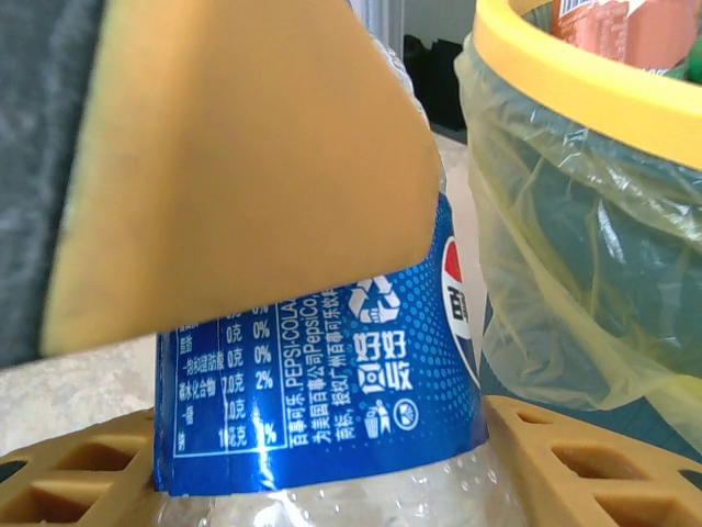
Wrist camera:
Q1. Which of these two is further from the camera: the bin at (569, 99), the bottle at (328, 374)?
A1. the bin

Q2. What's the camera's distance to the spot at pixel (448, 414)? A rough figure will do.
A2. 7 cm

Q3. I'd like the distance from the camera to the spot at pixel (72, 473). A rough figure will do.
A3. 6 cm

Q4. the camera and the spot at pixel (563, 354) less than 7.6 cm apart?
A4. nope

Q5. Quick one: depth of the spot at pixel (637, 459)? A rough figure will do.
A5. 7 cm

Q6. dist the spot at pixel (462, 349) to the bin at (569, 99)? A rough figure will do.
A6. 9 cm

